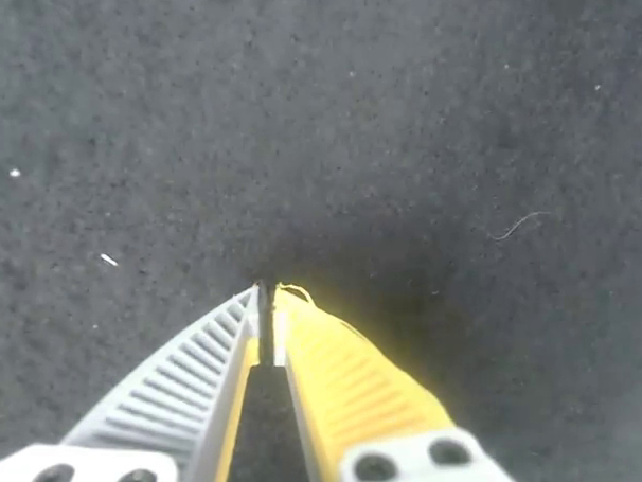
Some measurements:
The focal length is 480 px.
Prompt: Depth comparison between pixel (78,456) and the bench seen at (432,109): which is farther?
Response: the bench seen at (432,109)

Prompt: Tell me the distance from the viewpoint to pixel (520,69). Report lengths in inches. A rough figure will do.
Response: about 6 in

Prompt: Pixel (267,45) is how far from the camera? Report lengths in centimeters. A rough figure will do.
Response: about 13 cm

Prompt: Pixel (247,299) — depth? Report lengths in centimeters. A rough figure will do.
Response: about 12 cm

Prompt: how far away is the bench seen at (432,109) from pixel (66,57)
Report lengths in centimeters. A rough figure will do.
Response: about 10 cm

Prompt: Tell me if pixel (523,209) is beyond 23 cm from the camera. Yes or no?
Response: no

